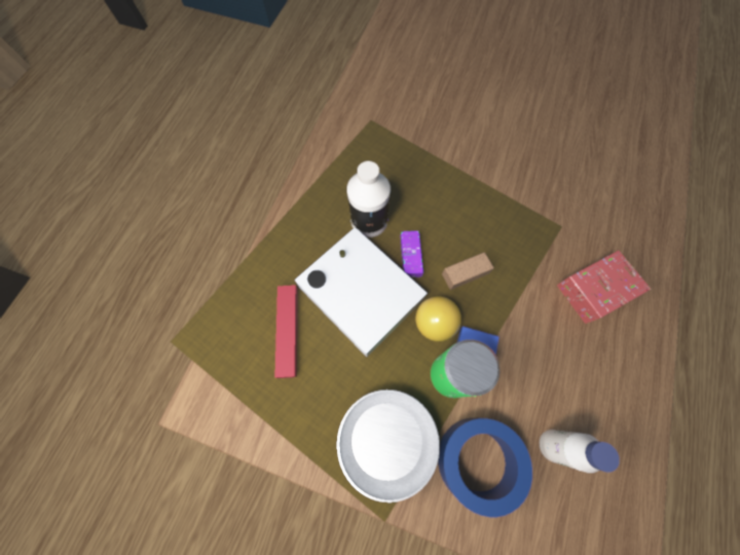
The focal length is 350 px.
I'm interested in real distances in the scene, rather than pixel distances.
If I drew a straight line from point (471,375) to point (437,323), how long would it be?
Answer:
99 millimeters
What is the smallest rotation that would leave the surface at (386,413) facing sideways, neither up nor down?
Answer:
90°
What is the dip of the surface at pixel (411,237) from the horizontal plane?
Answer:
0°
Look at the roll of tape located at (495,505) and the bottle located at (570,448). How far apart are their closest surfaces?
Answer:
35 millimeters
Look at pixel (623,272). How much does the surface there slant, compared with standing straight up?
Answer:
90°
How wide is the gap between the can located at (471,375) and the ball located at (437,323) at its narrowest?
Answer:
16 millimeters
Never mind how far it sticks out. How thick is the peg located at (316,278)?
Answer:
29 millimeters
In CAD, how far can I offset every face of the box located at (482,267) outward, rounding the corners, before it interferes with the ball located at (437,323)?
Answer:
30 millimeters
